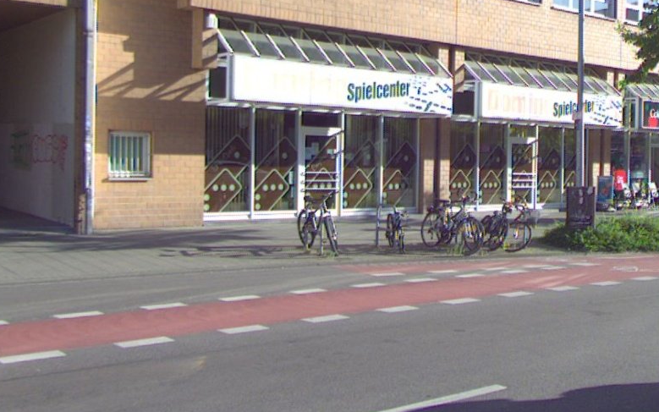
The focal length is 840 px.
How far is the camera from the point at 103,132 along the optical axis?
18094mm

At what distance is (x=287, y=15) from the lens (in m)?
19.7

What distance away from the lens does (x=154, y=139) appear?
61.4 ft

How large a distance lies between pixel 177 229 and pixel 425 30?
868cm

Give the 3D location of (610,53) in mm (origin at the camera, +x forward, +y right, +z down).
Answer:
(26959, 9328, -4847)

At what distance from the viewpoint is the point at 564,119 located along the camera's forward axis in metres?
25.1

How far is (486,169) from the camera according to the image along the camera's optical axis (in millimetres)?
25140

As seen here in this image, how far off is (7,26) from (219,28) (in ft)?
18.5

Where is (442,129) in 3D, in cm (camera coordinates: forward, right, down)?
(2370, 327, -212)

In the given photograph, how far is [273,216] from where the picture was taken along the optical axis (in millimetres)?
20571

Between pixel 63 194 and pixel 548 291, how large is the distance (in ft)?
36.0

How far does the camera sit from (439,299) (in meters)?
9.99

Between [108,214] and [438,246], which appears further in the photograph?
[108,214]

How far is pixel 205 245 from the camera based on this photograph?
52.0 feet

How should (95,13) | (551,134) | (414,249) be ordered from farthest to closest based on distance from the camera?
(551,134) → (95,13) → (414,249)

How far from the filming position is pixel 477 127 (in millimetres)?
24872

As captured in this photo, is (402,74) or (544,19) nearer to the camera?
(402,74)

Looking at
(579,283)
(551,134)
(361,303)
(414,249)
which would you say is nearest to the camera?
(361,303)

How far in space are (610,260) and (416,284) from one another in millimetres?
5175

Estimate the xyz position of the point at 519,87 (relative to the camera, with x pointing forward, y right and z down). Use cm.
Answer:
(2373, 550, -328)

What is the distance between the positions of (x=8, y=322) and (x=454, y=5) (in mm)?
16892

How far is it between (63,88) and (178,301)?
360 inches

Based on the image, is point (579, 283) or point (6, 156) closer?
point (579, 283)
